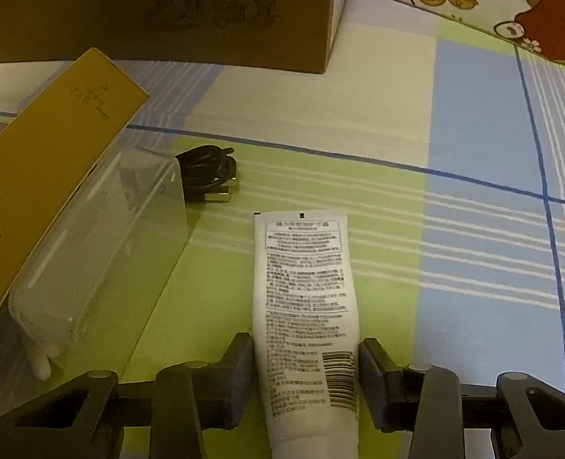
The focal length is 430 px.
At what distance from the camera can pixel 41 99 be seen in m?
0.141

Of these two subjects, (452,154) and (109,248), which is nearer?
(109,248)

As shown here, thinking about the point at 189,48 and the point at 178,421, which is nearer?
the point at 178,421

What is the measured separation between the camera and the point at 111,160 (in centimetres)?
16.1

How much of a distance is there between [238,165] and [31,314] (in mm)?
143

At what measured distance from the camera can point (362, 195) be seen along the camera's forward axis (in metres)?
0.224

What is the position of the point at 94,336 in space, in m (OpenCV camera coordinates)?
(-0.065, 0.036, 0.138)

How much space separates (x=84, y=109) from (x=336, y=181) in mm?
133

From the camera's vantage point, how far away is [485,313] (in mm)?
180

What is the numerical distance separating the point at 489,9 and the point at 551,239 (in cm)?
24.2

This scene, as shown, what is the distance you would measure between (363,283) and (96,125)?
13.1cm

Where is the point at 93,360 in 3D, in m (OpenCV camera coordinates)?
(-0.068, 0.046, 0.142)

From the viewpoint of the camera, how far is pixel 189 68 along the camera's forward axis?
29.9 centimetres

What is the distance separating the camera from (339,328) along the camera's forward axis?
0.473 feet

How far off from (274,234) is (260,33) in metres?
0.163

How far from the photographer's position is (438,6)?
1.168ft

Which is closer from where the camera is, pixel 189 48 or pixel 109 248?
pixel 109 248

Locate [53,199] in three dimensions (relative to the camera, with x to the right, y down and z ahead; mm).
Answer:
(-79, -11, 137)

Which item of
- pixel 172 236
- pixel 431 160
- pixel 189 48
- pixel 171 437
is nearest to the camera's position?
pixel 171 437

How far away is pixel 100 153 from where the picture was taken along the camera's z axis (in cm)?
15.5

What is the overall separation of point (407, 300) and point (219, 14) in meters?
0.216

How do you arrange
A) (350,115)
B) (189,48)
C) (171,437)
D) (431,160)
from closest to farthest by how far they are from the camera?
(171,437) < (431,160) < (350,115) < (189,48)

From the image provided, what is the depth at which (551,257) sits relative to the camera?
19.8 centimetres
